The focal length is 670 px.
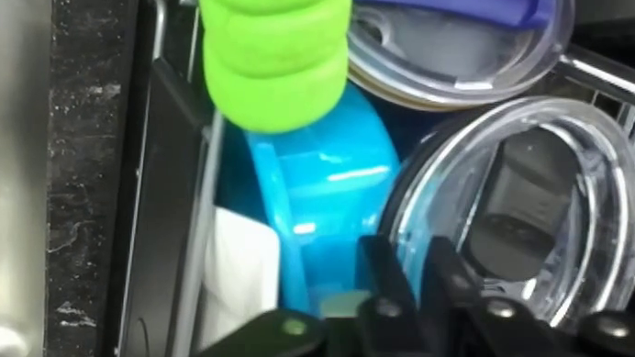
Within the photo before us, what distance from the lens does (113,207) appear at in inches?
13.35

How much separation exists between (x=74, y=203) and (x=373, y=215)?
0.245 meters

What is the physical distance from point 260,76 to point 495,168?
2.94 inches

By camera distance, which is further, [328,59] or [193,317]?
[193,317]

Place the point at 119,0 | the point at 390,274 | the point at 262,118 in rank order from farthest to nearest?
the point at 119,0 > the point at 262,118 > the point at 390,274

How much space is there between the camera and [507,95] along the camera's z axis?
0.656 feet

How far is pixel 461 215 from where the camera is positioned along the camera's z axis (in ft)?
0.620

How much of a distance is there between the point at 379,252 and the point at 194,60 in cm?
13.2

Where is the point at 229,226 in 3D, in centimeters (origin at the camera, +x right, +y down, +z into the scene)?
(-2.6, 1.4, 20.0)

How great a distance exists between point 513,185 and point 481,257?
0.022m

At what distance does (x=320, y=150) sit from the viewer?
181 millimetres

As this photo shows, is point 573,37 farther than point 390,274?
Yes

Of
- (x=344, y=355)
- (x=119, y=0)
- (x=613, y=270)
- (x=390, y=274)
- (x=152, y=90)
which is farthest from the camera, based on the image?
(x=119, y=0)

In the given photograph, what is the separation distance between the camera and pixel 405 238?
177mm

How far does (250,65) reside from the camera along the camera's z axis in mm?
154

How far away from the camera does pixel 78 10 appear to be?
1.093 ft

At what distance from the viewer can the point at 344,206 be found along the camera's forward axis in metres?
0.178

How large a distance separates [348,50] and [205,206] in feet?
0.220

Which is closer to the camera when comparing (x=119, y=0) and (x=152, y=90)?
(x=152, y=90)

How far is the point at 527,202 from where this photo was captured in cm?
19.6

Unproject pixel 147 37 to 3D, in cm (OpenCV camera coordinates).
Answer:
(-7.6, -6.3, 29.9)

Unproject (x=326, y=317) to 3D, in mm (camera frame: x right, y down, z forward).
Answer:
(2, 28, 136)

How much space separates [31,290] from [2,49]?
17.8 centimetres
